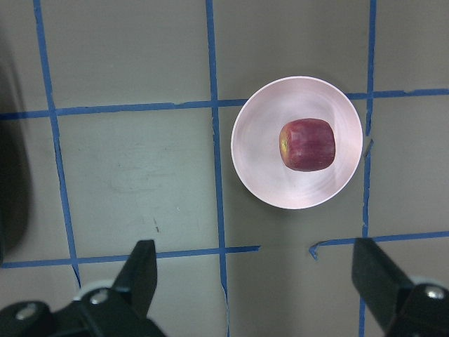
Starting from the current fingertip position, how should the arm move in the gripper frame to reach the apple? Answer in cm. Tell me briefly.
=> It needs 8.4 centimeters right, 1.1 centimeters up and 28.0 centimeters forward.
